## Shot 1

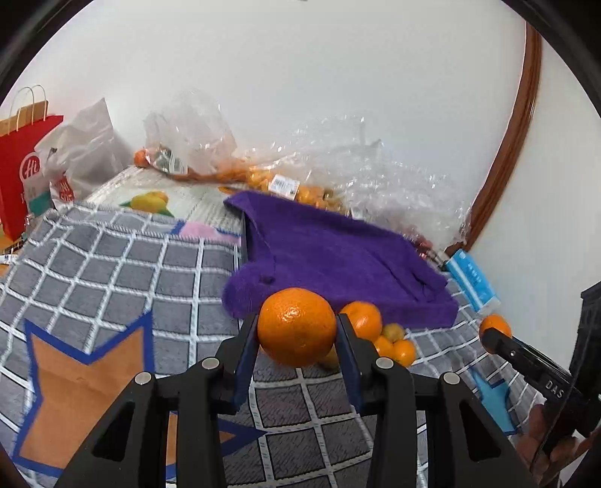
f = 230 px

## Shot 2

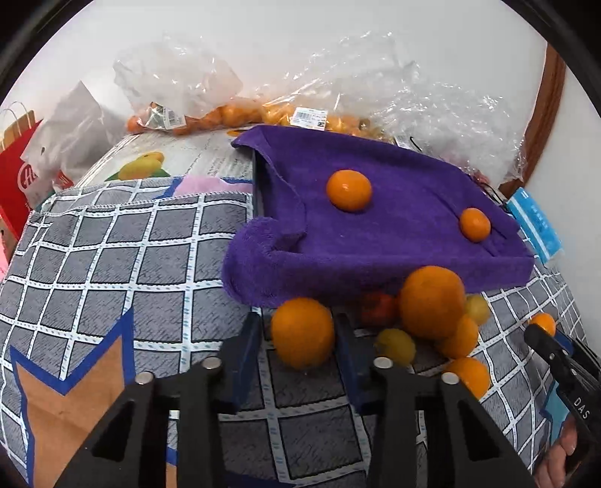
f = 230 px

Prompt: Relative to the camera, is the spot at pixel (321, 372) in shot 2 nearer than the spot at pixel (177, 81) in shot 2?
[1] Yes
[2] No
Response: 1

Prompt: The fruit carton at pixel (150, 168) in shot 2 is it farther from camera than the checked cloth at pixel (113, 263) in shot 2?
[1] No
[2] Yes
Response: 2

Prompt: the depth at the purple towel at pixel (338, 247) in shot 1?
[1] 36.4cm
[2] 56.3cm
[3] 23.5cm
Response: 1

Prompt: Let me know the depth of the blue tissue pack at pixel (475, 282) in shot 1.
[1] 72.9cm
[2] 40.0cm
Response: 2

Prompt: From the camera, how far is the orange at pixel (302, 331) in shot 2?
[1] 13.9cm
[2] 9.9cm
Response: 2

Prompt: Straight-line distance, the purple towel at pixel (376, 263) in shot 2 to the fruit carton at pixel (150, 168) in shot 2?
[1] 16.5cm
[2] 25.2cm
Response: 2

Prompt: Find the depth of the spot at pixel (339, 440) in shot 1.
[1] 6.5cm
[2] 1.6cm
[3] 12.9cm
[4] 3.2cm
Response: 3

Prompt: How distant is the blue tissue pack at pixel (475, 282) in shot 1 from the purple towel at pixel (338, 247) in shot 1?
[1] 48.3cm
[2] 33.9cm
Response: 2

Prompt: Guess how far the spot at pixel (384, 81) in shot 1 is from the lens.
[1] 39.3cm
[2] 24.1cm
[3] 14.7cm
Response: 1

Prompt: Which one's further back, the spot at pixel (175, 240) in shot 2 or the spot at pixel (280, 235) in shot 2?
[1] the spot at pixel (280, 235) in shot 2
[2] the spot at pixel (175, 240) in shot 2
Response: 2

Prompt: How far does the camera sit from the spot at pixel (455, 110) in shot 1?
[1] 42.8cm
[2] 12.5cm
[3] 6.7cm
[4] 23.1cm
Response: 1

